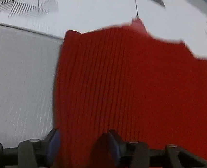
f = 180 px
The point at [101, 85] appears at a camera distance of 0.22 m.
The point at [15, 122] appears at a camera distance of 0.18 m.
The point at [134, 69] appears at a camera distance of 0.25 m.
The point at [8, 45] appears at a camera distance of 0.20 m.
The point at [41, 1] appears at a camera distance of 0.25 m.
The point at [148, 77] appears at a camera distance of 0.26 m.
